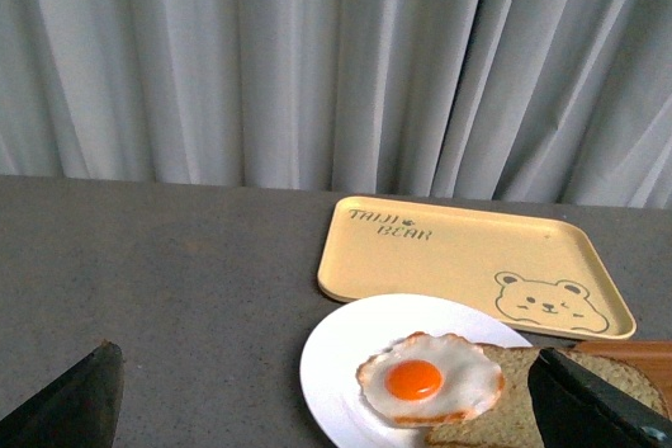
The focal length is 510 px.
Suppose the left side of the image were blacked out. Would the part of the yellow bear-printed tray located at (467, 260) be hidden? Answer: No.
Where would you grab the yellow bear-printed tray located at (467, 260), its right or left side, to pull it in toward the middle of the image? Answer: Left.
